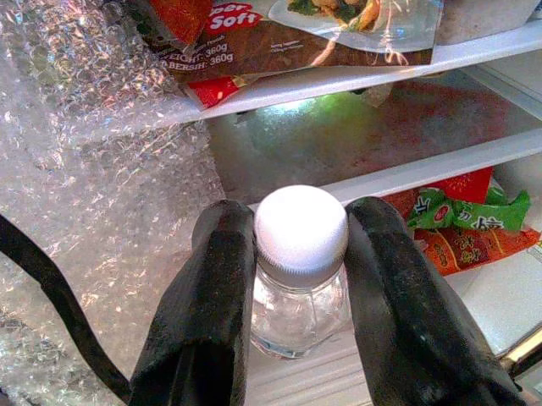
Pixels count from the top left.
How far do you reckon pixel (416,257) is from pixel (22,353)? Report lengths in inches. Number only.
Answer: 7.7
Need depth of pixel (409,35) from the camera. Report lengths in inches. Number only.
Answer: 9.2
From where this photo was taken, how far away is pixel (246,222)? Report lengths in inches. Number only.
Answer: 3.3
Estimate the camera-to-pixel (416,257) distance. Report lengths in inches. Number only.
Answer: 2.7
